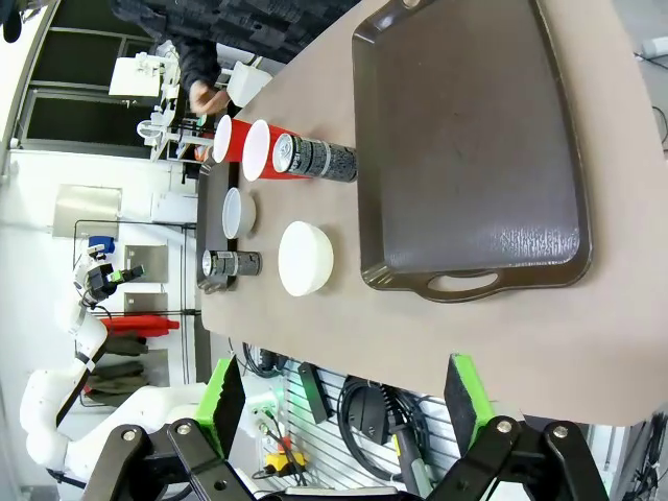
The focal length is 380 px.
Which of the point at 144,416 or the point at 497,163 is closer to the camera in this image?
the point at 497,163

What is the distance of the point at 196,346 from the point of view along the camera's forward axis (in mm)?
4071

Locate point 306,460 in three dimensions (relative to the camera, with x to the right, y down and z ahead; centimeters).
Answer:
(-8.8, 53.7, 90.7)

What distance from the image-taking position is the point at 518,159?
327mm

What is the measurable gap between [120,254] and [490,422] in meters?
4.085

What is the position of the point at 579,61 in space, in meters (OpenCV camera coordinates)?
(0.221, -0.182, 0.264)

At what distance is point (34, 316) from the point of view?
299.0cm

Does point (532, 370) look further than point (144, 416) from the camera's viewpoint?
No

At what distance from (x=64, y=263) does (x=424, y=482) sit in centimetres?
396.0

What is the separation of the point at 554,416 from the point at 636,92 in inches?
11.70

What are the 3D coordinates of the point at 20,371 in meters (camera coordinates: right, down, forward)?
(-3.420, 1.202, 2.877)

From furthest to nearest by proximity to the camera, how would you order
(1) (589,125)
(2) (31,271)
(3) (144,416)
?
(2) (31,271)
(3) (144,416)
(1) (589,125)

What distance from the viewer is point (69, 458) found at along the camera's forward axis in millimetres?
699

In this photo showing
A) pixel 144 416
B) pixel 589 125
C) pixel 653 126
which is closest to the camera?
pixel 653 126

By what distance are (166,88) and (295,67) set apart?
6.949ft

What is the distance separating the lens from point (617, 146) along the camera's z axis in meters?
0.246

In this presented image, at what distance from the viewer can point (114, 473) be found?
7.4 centimetres

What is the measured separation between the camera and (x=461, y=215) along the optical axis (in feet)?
1.257

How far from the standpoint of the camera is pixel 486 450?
0.084 m

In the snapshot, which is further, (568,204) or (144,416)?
(144,416)

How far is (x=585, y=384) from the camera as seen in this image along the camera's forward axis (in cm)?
26.8

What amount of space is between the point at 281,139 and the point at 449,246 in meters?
0.254

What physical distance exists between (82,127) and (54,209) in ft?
2.986
